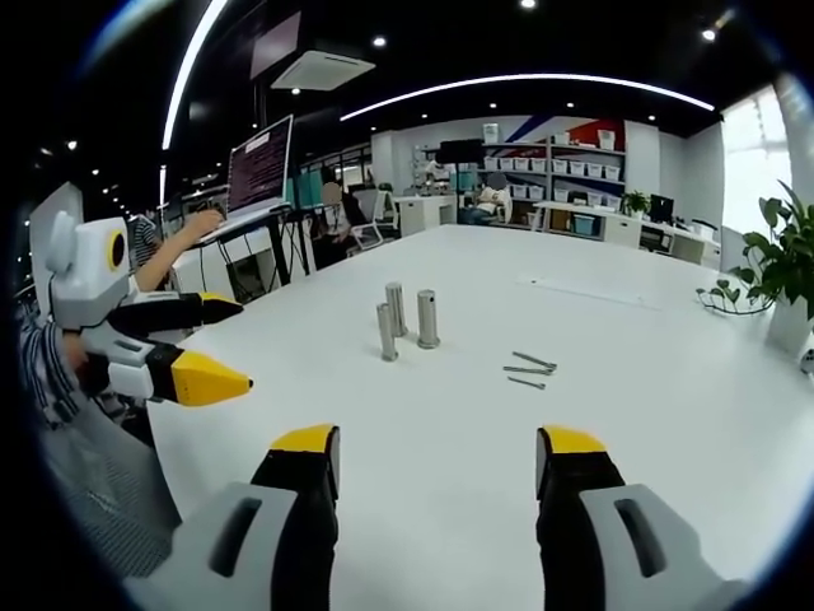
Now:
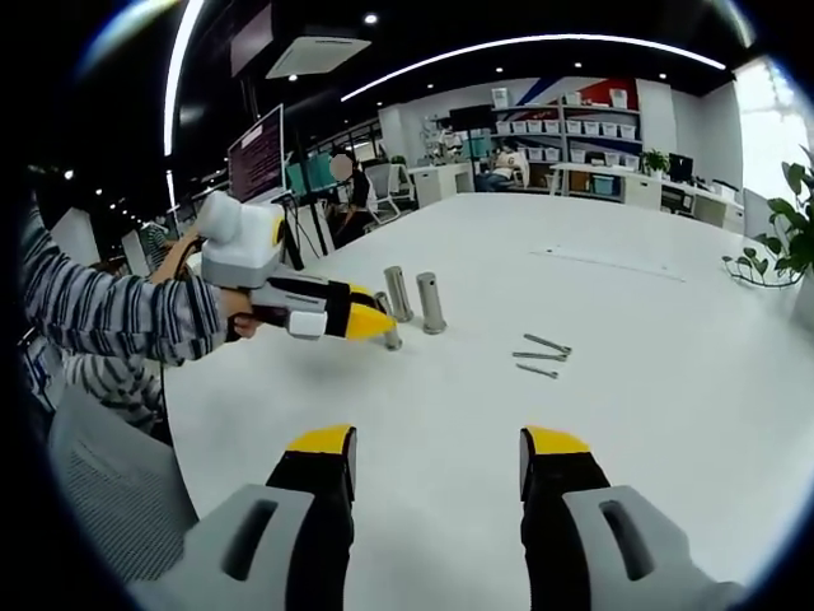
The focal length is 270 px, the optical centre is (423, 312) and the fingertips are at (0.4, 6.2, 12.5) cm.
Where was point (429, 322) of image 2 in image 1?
[424, 337]
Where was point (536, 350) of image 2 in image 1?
[524, 365]
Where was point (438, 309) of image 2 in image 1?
[433, 326]
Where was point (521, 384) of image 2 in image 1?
[511, 394]
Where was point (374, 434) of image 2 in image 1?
[366, 438]
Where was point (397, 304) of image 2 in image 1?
[394, 319]
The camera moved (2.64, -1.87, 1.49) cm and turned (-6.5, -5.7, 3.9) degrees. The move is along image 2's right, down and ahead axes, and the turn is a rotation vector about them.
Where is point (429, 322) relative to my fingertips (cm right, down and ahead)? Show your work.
Same point in image 1: (424, 337)
Lens distortion: small
Without the rotation = (424, 337) rotated by (6.5, 5.7, -3.9) degrees = (452, 305)
Disparity in x = 452 − 429 = 23 px
Pixels from centre = 452 − 423 = 29 px
Depth = (focal length × move right − pixels from centre × move ahead) / disparity = (270 × 2.64 − 29 × 1.49) / 23 = (712.8 − 43.21) / 23 = 669.59 / 23 = 29.1 cm
Right of the camera = (x − centre x) × depth / focal length = (429 − 423) × 29.1 / 270 = 0.6 cm
Down from the camera = (y − centre y) × depth / focal length = (322 − 312) × 29.1 / 270 = 1.1 cm
Offset = (right, down, depth) − fingertips = (0.6, 1.1, 29.1) − (0.4, 6.2, 12.5) = (0.2, -5.1, 16.6) cm
Is that point where the fingertips would close? no
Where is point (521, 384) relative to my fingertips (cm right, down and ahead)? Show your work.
Same point in image 1: (511, 394)
Lens distortion: small
Without the rotation = (511, 394) rotated by (6.5, 5.7, -3.9) degrees = (543, 357)
Disparity in y = 357 − 384 = -27 px
Pixels from centre = 357 − 312 = 45 px
Depth = (focal length × move down − pixels from centre × move ahead) / disparity = (270 × (-1.87) − 45 × 1.49) / (-27) = (-504.9 − 67.05) / (-27) = -571.95 / (-27) = 21.2 cm
Right of the camera ≈ 8.3 cm
Down from the camera ≈ 6.1 cm
Offset = (right, down, depth) − fingertips = (8.3, 6.1, 21.2) − (0.4, 6.2, 12.5) = (7.9, -0.1, 8.7) cm
Is that point where the fingertips would close? no
